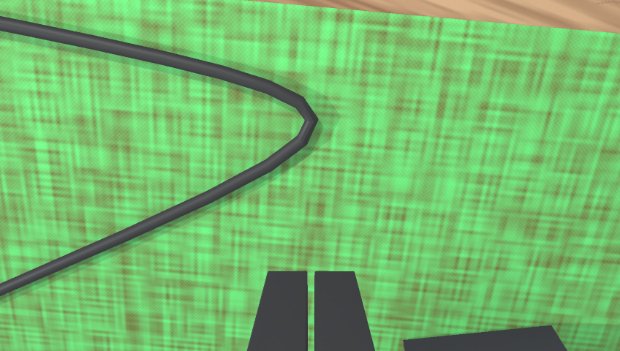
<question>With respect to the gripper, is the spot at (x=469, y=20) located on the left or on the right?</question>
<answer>right</answer>
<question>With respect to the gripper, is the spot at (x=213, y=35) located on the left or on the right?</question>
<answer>left</answer>
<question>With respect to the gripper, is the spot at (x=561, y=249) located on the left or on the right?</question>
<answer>right</answer>
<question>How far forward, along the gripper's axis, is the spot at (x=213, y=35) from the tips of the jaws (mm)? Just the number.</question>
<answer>86</answer>
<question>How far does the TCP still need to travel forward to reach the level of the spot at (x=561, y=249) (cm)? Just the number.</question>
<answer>8.0</answer>
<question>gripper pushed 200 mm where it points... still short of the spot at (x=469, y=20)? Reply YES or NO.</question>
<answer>NO</answer>
